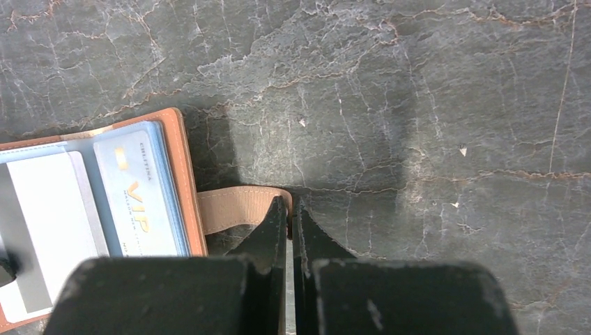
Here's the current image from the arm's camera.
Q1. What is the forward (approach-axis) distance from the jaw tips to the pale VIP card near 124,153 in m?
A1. approximately 0.018m

